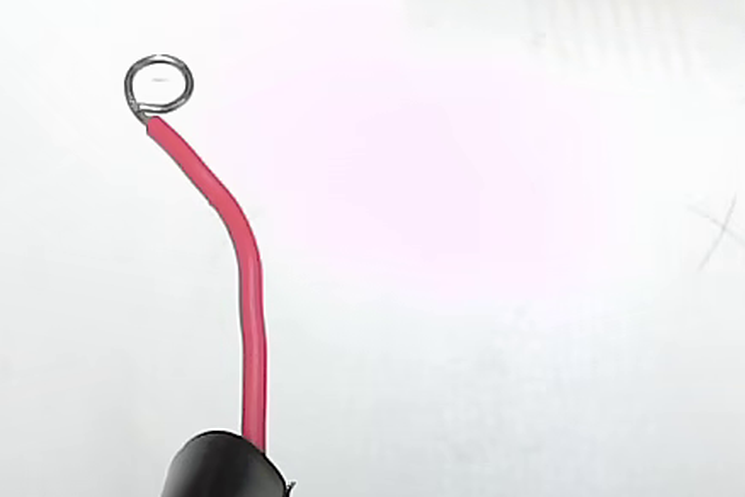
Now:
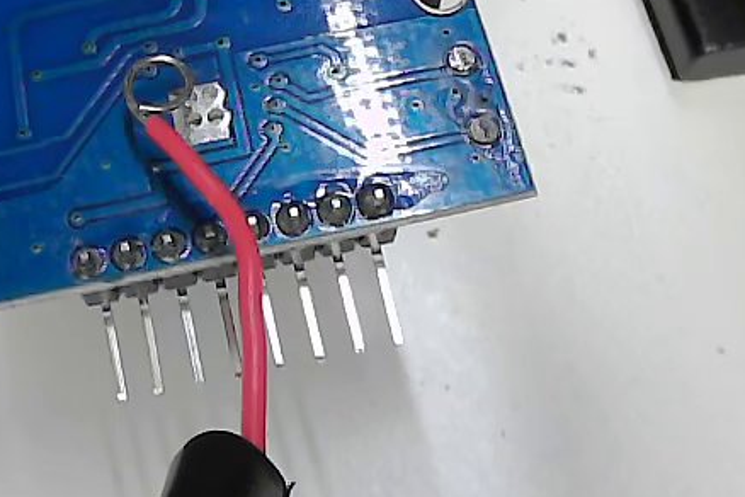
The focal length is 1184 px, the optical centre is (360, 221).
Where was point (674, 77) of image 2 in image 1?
out of view
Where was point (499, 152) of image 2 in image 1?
out of view
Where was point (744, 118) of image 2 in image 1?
out of view
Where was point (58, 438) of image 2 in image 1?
out of view
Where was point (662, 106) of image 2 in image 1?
out of view
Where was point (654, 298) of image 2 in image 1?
out of view
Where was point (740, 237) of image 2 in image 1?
out of view
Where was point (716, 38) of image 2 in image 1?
out of view
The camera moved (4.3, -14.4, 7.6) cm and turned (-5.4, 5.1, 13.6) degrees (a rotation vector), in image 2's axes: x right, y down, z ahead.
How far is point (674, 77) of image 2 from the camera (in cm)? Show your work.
In image 1: out of view, so can't triangulate
Depth by eye ≈ 23.9 cm
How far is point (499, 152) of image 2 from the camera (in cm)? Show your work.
In image 1: out of view, so can't triangulate
Depth by eye ≈ 14.5 cm
